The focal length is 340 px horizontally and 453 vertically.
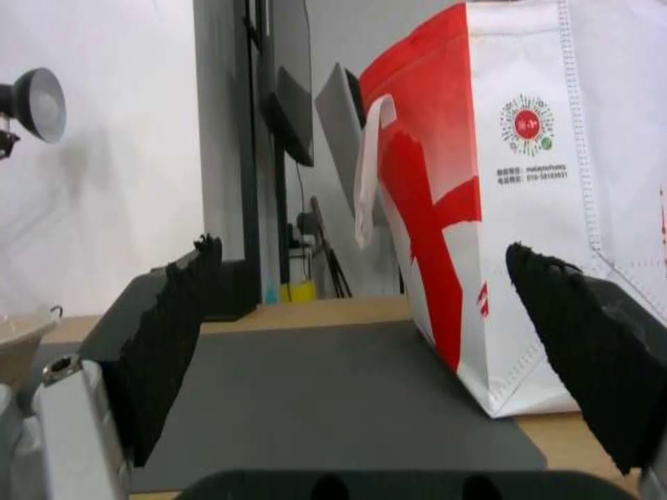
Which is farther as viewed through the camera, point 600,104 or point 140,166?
point 140,166

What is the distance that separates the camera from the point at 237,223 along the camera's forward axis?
109.1cm

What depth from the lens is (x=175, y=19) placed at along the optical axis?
0.881 metres

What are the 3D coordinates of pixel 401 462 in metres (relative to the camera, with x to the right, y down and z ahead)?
(0.049, 0.116, 0.244)

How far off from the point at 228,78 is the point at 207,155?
267 mm

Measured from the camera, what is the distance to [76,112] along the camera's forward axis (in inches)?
35.28

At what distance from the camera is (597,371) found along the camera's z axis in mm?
82

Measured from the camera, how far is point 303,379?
1.317 feet

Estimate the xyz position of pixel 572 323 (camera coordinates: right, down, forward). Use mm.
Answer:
(63, 14, 88)

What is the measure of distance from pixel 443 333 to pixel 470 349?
0.033 meters

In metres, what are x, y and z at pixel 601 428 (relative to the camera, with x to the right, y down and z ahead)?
(0.067, 0.033, 0.084)

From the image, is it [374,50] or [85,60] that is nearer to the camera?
[85,60]

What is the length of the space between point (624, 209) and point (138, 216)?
97.7 cm

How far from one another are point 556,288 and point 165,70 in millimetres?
1008

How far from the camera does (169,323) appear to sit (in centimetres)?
9.2

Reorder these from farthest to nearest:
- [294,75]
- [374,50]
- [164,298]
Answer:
[374,50]
[294,75]
[164,298]

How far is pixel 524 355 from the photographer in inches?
11.06

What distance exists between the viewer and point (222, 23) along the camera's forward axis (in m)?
1.053

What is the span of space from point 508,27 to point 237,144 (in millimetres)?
957

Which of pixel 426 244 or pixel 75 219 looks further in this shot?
pixel 75 219

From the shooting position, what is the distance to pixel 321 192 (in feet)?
9.936

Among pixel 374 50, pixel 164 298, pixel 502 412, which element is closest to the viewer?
pixel 164 298

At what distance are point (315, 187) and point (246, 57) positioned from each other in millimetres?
2063
